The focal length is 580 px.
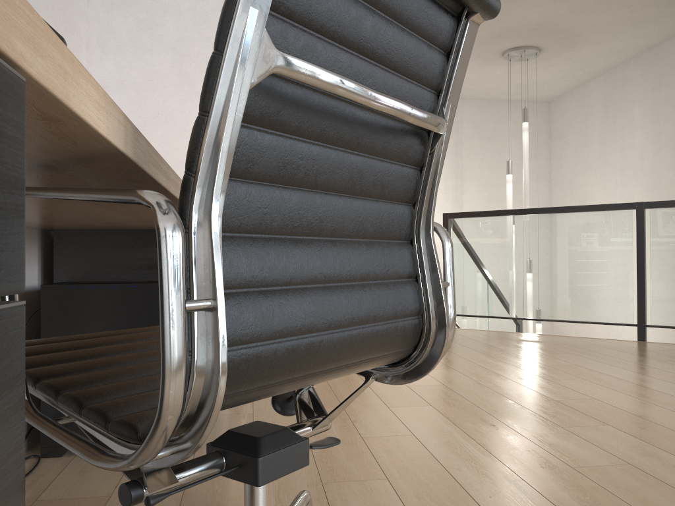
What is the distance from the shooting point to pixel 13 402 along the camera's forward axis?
1.03 feet

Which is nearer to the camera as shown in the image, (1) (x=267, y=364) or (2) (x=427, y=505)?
(1) (x=267, y=364)

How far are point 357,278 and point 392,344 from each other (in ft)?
0.44

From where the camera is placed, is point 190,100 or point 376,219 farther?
point 190,100

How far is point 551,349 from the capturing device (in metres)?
3.84

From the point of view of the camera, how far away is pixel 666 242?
13.5ft

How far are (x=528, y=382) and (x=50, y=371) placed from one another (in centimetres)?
250

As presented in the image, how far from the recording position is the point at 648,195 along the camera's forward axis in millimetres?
5897

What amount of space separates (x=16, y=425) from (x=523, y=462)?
165cm

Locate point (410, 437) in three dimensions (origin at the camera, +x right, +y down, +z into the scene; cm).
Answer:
(24, 62, 196)

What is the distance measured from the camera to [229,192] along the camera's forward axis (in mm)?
609

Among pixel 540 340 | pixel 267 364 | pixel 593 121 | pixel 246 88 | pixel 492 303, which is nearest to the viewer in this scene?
pixel 246 88

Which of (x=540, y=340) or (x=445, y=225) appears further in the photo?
(x=445, y=225)

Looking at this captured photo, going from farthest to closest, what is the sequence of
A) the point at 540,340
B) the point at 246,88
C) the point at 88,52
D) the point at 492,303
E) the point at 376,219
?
the point at 492,303 → the point at 540,340 → the point at 88,52 → the point at 376,219 → the point at 246,88

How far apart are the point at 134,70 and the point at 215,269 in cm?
239

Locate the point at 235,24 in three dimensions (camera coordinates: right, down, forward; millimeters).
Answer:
(-95, -212, 542)

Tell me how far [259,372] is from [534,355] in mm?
3280

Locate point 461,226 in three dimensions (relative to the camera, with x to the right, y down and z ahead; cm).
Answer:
(107, -23, 506)

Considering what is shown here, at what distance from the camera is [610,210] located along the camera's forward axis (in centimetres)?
432

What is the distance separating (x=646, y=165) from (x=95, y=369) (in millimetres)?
6299

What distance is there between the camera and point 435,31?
2.71 ft

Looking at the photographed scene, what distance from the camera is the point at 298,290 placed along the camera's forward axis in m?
0.69

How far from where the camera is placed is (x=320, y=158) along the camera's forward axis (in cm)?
71
